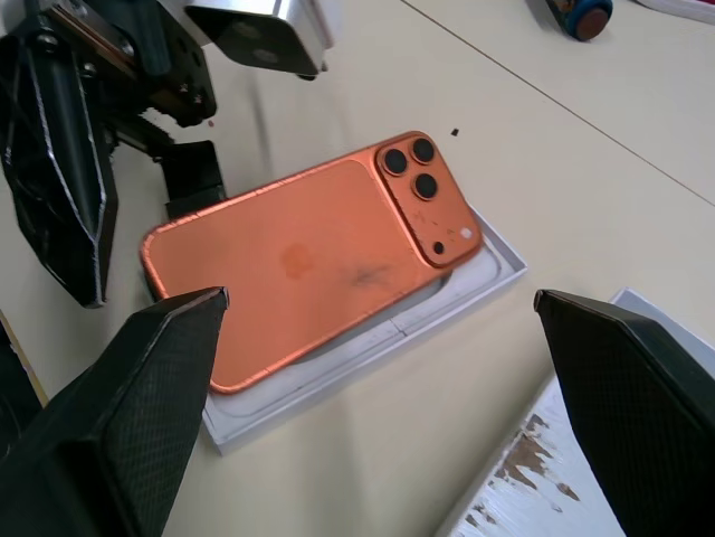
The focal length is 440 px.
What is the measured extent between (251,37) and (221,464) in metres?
0.182

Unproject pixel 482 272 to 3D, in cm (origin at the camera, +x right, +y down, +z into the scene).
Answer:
(8.0, 0.3, 27.0)

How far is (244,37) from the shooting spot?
17.5cm

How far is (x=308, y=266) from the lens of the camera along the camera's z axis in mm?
221

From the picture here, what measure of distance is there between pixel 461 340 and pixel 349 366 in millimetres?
65

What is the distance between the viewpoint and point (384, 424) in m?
0.214

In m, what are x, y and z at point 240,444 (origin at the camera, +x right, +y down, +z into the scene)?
(-0.051, 0.081, 0.202)

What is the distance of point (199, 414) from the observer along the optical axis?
85 mm

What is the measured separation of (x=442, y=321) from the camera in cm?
24.8

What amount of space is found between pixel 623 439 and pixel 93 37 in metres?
0.169

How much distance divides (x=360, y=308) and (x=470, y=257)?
0.252 feet

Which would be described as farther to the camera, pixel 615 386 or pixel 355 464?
pixel 355 464

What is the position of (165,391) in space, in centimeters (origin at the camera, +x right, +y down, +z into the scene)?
(-2.9, 2.0, 6.9)

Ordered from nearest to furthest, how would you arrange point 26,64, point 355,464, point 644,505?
point 644,505 → point 26,64 → point 355,464

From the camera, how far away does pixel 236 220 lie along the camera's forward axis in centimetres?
21.6

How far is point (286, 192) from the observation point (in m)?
0.227

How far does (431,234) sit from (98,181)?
17.1 centimetres

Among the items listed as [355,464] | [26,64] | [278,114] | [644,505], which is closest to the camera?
[644,505]

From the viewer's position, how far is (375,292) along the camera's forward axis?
0.749 ft

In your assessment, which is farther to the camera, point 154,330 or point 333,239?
point 333,239

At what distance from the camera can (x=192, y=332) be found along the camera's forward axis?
3.23 inches

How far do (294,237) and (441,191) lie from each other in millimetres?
95

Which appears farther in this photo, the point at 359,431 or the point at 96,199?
the point at 359,431
